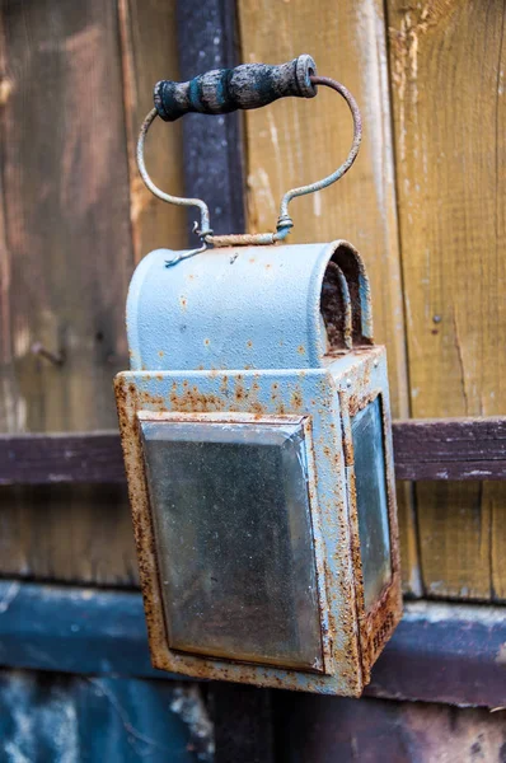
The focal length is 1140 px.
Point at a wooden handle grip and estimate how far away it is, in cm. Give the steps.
Position in the image: (235, 88)
Edges: (155, 103), (315, 73)
Apparent size = √((315 − 155)² + (103 − 73)²) = 163 px
Actual size ≈ 8.9 cm
Distance = focal length × actual size ÷ apparent size = 1140 × 8.9 ÷ 163 = 62.2 cm
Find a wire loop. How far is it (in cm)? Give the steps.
Position in the image: (286, 200)
Edges: (162, 200), (360, 141)
Apparent size = √((360 − 162)² + (200 − 141)²) = 207 px
Actual size ≈ 11.4 cm
Distance = focal length × actual size ÷ apparent size = 1140 × 11.4 ÷ 207 = 62.8 cm
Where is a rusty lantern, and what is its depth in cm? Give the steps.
Position in the image: (258, 438)
Edges: (233, 71), (284, 687)
Apparent size = √((284 − 233)² + (687 − 71)²) = 618 px
Actual size ≈ 33.2 cm
Distance = focal length × actual size ÷ apparent size = 1140 × 33.2 ÷ 618 = 61.2 cm
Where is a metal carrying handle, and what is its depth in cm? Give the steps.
Position in the image: (244, 98)
Edges: (155, 195), (315, 70)
Apparent size = √((315 − 155)² + (195 − 70)²) = 203 px
Actual size ≈ 11.0 cm
Distance = focal length × actual size ÷ apparent size = 1140 × 11.0 ÷ 203 = 61.8 cm
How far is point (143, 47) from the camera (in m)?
0.796
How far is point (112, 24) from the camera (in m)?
0.811
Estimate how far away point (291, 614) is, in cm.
61.1
